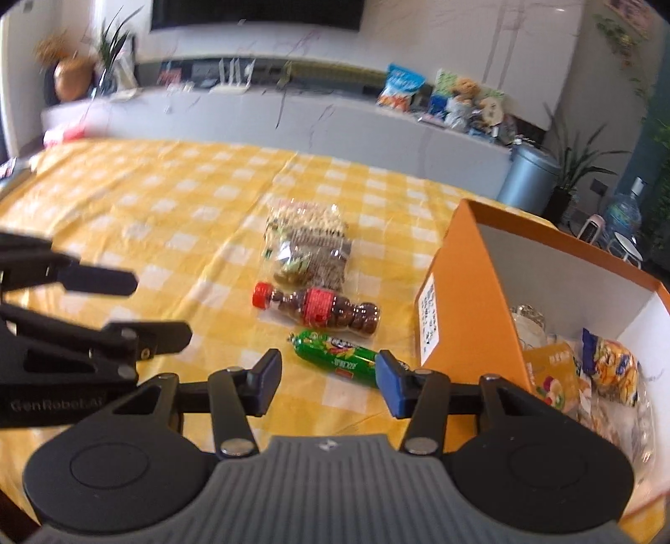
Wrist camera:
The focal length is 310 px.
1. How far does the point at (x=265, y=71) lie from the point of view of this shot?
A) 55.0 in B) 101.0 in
A
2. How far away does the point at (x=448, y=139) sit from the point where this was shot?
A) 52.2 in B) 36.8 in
A
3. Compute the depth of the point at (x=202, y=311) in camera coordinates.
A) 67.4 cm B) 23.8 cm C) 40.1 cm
B
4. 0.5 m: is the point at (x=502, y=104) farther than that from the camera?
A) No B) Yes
B
